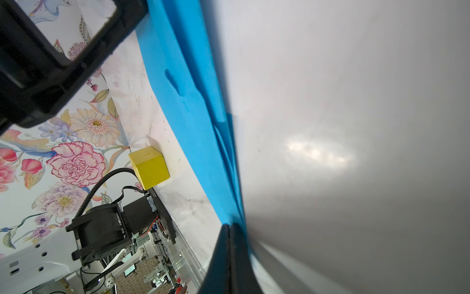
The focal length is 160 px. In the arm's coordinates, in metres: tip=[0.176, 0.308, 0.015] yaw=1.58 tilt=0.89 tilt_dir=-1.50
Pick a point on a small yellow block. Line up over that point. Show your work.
Small yellow block: pixel (147, 160)
Going straight down, the gripper lands at: (234, 227)
Gap right in the image ~ -0.127 m
Gap up in the image ~ -0.019 m (measured in the arm's xy plane; from this camera angle, the point appears above the landing spot)
Image right, in the arm's axes = (cos(yaw), sin(yaw)) = (cos(1.58), sin(1.58)) = (-0.009, 1.000)
Image up, in the arm's axes = (-sin(yaw), cos(yaw)) = (-1.000, -0.009)
Move = gap right * image right + gap up * image up = -0.127 * (-0.009, 1.000) + (-0.019) * (-1.000, -0.009) = (0.020, -0.127) m
New position = tip + move = (0.176, 0.308) + (0.020, -0.127) = (0.196, 0.181) m
Length of the move = sqrt(0.020**2 + (-0.127)**2) = 0.129 m
Already lined up (within 0.02 m)? 0.129 >= 0.02, so no
